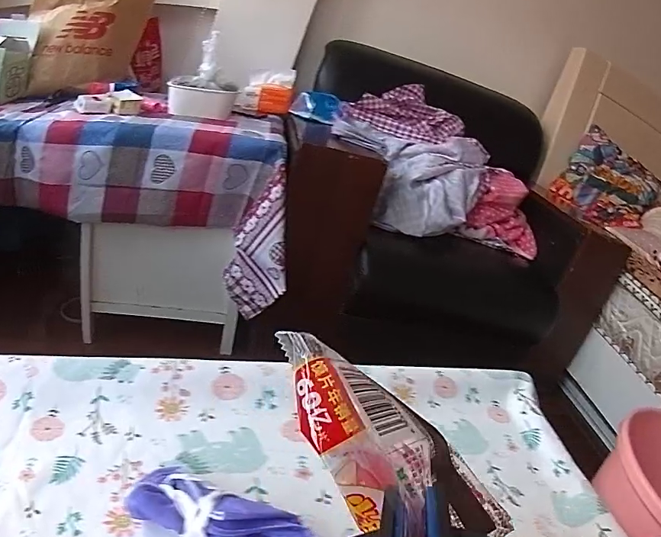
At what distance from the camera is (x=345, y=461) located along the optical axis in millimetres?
116

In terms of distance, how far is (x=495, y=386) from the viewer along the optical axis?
1.319ft

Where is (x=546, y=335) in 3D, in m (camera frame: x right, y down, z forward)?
(0.569, 0.163, 1.147)

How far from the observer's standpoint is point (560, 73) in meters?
1.567

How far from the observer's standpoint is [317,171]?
89.8cm

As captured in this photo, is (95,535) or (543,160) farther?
(543,160)

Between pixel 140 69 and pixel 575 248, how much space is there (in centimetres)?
138.3

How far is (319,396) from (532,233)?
1.296 m

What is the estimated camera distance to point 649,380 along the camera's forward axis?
0.986 m

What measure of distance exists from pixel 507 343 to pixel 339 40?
110.4 centimetres

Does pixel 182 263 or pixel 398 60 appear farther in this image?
pixel 398 60

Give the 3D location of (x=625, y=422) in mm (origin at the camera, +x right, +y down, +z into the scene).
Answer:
(266, 130, 348)

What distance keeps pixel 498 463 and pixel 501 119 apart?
1397 mm

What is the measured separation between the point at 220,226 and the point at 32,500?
79.1 centimetres

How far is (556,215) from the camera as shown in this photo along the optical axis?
1.185 metres

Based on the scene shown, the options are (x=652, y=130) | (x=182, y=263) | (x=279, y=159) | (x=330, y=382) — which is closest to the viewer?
(x=330, y=382)

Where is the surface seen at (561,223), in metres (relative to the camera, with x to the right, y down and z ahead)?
(0.609, -0.144, 1.164)

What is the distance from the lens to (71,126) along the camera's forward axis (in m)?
0.799

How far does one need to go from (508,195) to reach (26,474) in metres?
1.244

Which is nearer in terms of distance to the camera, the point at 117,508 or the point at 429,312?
the point at 117,508

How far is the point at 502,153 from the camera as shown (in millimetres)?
1483

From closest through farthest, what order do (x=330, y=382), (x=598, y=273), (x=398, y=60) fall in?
(x=330, y=382), (x=598, y=273), (x=398, y=60)

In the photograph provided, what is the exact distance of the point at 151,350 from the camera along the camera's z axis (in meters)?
1.075
